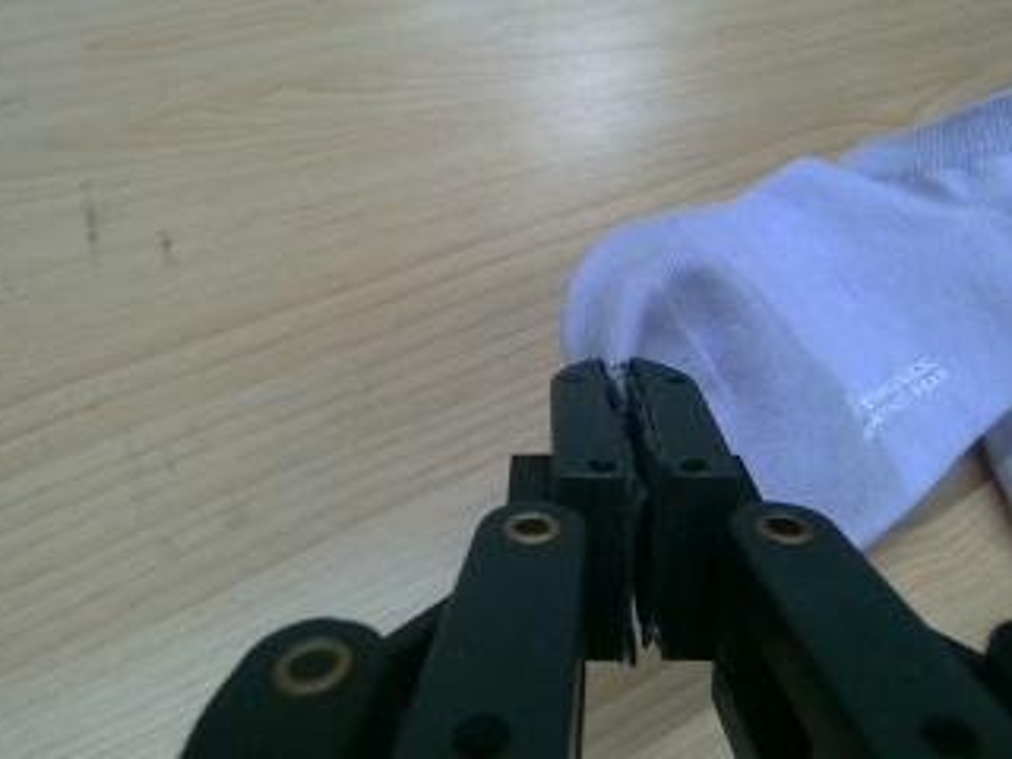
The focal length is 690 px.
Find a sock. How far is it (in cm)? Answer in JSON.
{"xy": [871, 298], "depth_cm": 16.4}
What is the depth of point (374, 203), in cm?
23.6
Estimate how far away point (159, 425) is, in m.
0.185
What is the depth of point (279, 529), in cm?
17.3
